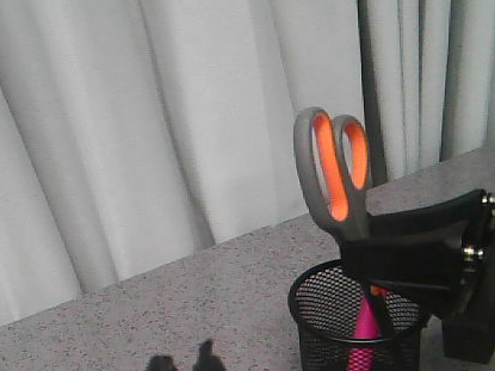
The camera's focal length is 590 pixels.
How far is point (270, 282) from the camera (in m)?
0.57
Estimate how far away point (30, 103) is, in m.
0.52
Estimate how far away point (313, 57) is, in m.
0.63
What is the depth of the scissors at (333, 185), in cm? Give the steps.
Actual size ≈ 6.9 cm
Endpoints: (328, 116), (338, 241)
Apparent size = √((338 - 328)² + (241 - 116)²) = 125 px
Distance = focal length · actual size / apparent size = 590 · 6.9 / 125 = 32.6 cm
